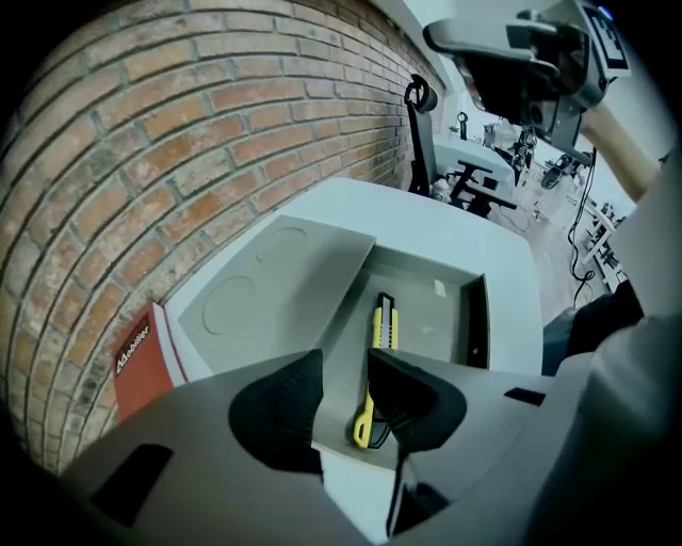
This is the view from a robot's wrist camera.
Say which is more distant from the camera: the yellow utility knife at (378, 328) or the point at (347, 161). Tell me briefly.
the point at (347, 161)

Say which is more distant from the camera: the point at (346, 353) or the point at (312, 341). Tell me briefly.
the point at (346, 353)

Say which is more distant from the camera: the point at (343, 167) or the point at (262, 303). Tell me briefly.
the point at (343, 167)

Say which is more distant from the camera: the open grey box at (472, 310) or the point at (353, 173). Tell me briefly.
the point at (353, 173)

